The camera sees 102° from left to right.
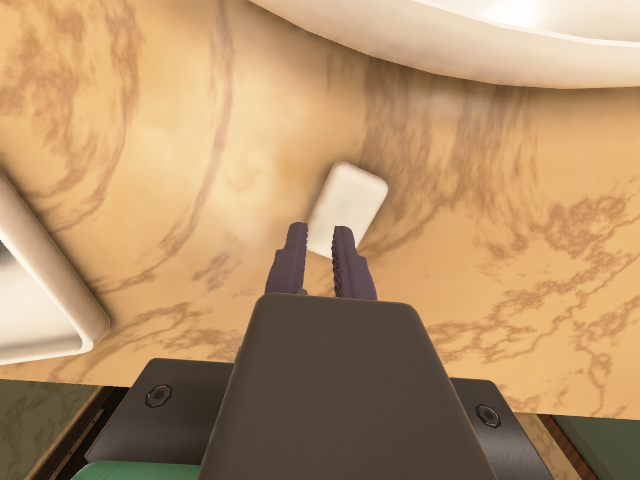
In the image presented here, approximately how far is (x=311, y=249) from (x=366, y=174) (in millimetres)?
71

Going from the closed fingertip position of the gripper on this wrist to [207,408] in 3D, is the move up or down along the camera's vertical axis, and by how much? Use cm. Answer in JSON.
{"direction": "down", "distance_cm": 3.5}

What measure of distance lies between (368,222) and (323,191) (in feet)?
0.136

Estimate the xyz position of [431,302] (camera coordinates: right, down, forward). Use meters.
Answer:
(0.111, 0.062, 0.260)

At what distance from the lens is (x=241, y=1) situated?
0.515ft

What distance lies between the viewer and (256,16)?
160mm

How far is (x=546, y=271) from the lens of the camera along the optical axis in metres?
0.243

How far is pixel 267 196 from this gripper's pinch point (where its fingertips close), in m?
0.069

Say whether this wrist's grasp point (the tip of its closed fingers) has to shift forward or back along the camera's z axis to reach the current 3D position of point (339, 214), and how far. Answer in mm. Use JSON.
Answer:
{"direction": "forward", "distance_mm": 26}

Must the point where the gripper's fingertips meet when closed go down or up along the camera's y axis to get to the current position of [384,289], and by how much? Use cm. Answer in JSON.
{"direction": "down", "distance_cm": 5.0}

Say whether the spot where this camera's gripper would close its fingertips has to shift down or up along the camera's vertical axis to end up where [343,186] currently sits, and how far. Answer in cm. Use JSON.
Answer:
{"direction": "up", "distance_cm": 3.5}

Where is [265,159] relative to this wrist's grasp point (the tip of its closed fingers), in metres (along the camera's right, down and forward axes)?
(-0.041, -0.058, 0.030)

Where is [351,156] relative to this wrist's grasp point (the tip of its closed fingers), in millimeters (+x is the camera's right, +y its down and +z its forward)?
(24, -60, 29)

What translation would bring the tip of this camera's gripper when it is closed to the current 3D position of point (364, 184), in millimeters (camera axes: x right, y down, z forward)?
(31, -37, 16)

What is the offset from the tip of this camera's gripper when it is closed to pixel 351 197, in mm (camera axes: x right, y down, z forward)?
(23, -28, 20)

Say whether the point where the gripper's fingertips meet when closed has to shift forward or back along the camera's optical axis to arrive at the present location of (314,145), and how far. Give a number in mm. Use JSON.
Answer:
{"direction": "forward", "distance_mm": 25}

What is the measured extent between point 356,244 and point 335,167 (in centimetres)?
6.2

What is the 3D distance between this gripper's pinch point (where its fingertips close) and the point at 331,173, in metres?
0.049

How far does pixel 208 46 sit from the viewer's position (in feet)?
0.548

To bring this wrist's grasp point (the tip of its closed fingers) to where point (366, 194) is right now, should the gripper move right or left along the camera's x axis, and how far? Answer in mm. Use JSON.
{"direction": "right", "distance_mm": 33}
